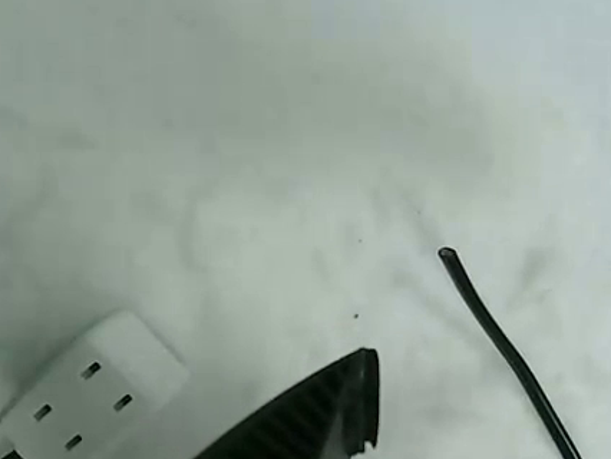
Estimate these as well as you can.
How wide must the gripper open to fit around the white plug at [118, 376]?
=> Close to 33mm.
